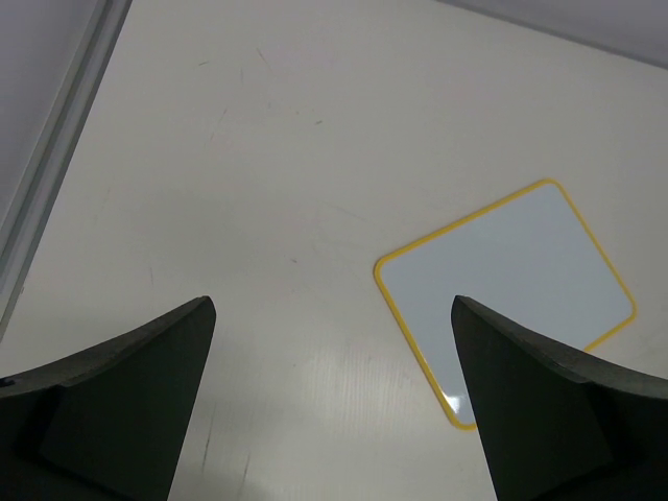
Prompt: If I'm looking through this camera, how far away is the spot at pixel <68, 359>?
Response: 8.9 cm.

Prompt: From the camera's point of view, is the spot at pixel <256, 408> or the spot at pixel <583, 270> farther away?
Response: The spot at pixel <583, 270>.

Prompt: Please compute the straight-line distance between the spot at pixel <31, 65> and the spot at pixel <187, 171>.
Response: 20.1 cm.

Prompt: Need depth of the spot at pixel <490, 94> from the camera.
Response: 57.8 cm.

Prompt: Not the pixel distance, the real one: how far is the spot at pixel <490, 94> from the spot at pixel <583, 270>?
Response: 27.4 cm.

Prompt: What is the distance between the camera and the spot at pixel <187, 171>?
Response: 46.5 cm.

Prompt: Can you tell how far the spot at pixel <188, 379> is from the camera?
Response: 12.5 cm.

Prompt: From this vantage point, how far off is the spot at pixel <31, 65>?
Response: 44.5 cm.

